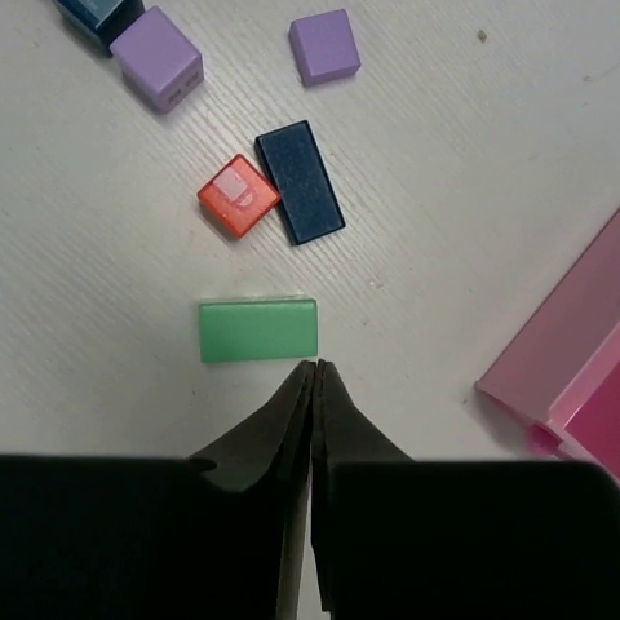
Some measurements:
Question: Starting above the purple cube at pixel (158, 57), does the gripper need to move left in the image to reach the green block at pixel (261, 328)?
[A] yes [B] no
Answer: B

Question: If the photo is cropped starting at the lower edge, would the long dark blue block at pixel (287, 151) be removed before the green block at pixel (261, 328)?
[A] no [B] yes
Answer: A

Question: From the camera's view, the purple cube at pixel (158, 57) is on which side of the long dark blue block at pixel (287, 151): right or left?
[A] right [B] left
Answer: B

